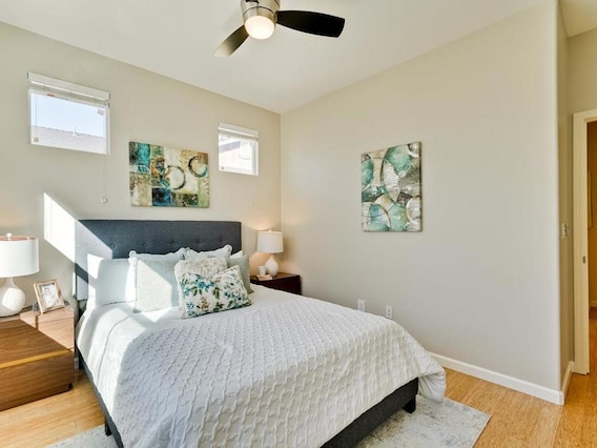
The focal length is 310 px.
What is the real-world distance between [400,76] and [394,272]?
195cm

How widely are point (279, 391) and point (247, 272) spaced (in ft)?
5.39

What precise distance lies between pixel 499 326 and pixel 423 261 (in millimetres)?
767

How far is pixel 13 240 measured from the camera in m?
2.11

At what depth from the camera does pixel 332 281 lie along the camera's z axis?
3.76m

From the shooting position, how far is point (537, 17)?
2.36 m

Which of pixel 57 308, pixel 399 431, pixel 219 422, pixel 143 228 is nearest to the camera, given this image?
pixel 219 422

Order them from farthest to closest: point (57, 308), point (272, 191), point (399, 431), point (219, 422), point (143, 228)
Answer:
point (272, 191) > point (143, 228) > point (57, 308) > point (399, 431) > point (219, 422)

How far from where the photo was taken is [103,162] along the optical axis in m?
2.83

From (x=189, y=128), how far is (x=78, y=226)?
151cm

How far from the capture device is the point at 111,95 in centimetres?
288

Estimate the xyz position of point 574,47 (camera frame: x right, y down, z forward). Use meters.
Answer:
(2.34, -1.50, 2.77)

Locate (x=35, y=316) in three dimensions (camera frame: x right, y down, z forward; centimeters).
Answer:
(-191, 67, 219)

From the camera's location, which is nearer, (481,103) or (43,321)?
(43,321)

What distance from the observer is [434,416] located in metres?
2.12

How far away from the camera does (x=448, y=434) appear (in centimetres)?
194

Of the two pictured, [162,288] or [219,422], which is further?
[162,288]

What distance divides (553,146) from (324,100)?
234 cm

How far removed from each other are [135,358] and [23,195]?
1.86 metres

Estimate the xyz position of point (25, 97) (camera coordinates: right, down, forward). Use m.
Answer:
(-2.21, -1.02, 2.45)

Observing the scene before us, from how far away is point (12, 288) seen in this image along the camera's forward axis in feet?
7.17

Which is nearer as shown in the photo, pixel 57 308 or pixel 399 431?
pixel 399 431

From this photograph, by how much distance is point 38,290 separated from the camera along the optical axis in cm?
228
